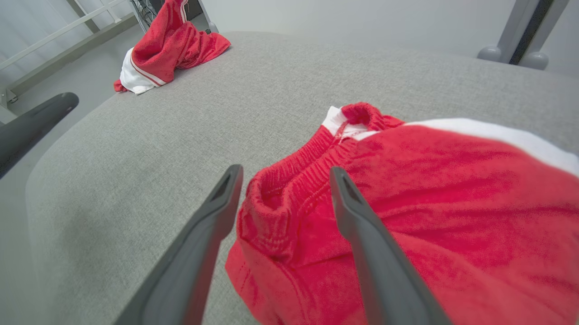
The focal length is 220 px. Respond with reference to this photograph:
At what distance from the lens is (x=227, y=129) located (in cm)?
23.6

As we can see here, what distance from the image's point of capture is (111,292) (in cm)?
16.5

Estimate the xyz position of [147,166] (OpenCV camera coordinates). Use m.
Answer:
(-0.151, 0.007, 0.235)

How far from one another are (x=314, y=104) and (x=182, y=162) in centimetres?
14.7

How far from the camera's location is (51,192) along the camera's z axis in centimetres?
27.2

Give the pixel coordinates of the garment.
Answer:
[429,189]

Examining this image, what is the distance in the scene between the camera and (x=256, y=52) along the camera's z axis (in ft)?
1.18

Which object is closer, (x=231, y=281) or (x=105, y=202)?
(x=231, y=281)

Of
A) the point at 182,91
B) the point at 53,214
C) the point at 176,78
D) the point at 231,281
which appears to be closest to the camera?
the point at 231,281

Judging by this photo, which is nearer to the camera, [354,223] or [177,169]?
[354,223]

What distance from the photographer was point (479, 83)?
0.21 m

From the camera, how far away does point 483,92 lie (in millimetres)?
196

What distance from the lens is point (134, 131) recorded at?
0.29 metres

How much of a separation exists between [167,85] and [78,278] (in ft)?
0.93

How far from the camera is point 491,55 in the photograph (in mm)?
418

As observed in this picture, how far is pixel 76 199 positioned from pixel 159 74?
208mm

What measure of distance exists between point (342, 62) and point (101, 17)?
10.725ft

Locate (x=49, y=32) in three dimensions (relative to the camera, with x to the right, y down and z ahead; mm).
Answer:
(-2374, -1274, 2032)
